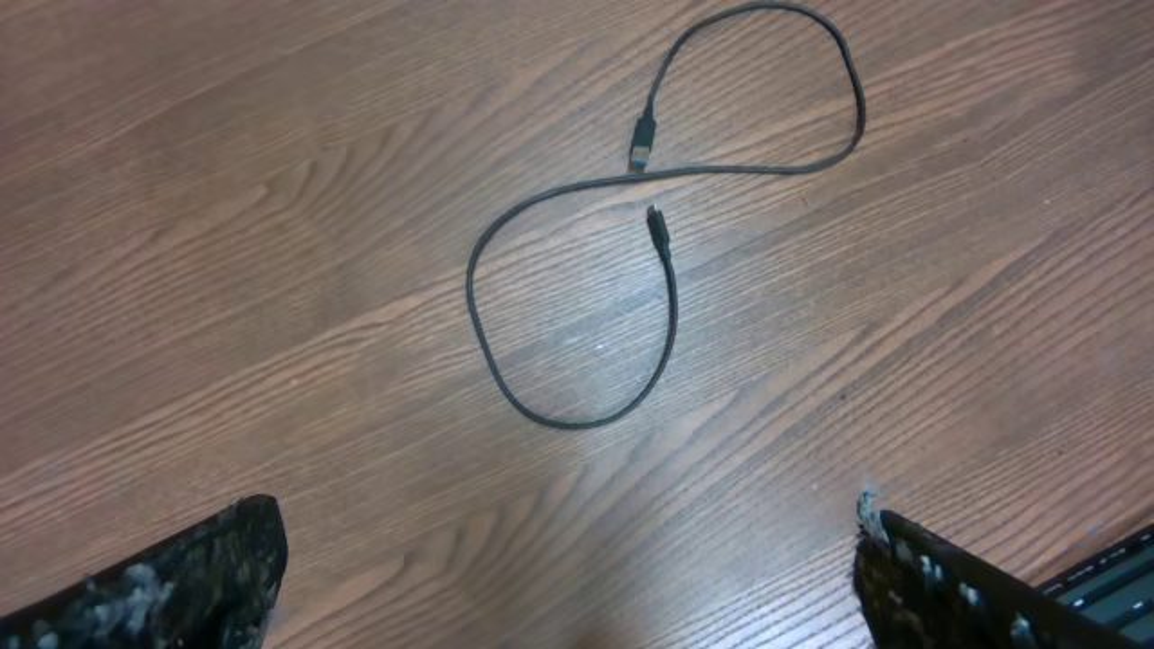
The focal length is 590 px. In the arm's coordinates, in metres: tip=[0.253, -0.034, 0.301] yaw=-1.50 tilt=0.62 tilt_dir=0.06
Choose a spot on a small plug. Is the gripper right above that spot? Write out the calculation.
Small plug: pixel (646, 125)
Going straight down, the gripper lands at: (572, 449)
Offset right in the picture ~ 0.052 m
Offset up in the picture ~ 0.234 m
Picture right, in the arm's axes = (cos(yaw), sin(yaw)) = (cos(-1.50), sin(-1.50)) = (0.071, -0.997)
Picture up, in the arm's axes = (-sin(yaw), cos(yaw)) = (0.997, 0.071)
Move = offset right * picture right + offset up * picture up = 0.052 * (0.071, -0.997) + 0.234 * (0.997, 0.071) = (0.237, -0.035) m
New position = tip + move = (0.253, -0.034) + (0.237, -0.035) = (0.490, -0.069) m
Length of the move = sqrt(0.237**2 + (-0.035)**2) = 0.240 m
Lined up (within 0.02 m)? 0.240 >= 0.02, so no
